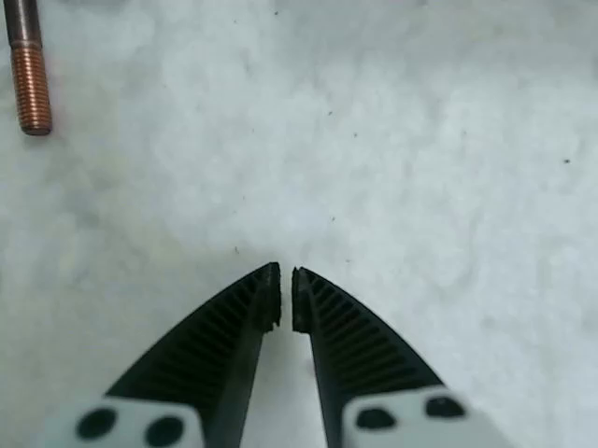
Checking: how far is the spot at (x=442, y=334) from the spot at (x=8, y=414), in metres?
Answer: That's roughly 0.137 metres.
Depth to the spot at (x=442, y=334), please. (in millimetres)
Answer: I'd say 127 millimetres.
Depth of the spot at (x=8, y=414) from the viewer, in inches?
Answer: That's 5.2 inches.
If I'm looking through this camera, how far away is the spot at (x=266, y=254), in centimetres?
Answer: Its depth is about 13.2 centimetres.
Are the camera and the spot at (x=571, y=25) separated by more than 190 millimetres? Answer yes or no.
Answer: no
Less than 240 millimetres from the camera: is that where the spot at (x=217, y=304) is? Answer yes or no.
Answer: yes
